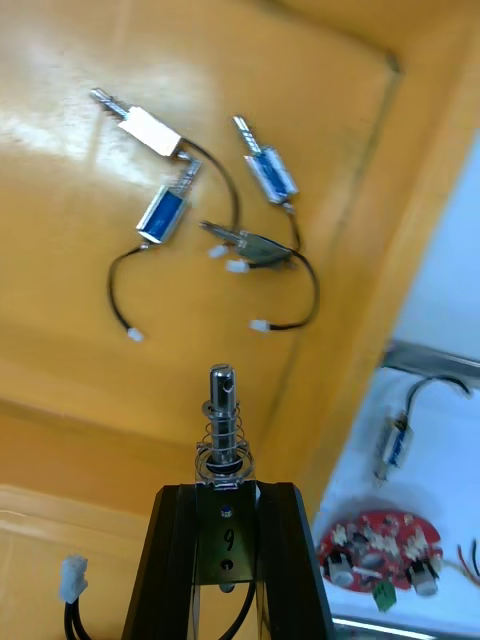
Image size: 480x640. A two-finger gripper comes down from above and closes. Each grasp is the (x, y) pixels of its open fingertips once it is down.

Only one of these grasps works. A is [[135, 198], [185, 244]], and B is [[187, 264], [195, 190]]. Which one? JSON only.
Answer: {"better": "A", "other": "slips"}

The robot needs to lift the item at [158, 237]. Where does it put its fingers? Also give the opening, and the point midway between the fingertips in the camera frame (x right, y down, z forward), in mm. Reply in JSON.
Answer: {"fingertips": [[127, 268], [201, 161]], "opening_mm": 75, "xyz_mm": [-39, -55, 228]}

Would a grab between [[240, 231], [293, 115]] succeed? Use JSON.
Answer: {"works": false, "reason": "blocked"}

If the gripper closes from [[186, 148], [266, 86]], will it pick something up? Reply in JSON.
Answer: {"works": false, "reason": "slips"}

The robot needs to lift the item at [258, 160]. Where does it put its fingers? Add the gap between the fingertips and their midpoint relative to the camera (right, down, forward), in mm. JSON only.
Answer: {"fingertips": [[236, 180], [291, 148]], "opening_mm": 36, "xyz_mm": [19, -83, 224]}

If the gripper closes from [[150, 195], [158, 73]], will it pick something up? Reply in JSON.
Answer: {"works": false, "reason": "blocked"}

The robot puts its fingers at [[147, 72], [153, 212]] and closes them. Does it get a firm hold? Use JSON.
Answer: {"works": false, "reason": "blocked"}

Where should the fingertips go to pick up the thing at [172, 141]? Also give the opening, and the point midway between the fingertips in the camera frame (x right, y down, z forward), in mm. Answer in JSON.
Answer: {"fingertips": [[137, 164], [171, 107]], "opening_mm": 36, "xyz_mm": [-42, -97, 217]}

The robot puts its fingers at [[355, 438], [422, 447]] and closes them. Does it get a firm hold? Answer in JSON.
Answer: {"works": true}

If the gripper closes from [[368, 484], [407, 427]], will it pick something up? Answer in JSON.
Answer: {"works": false, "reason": "finger_hits_object"}

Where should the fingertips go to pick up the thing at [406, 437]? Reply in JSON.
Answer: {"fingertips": [[362, 442], [409, 451]]}

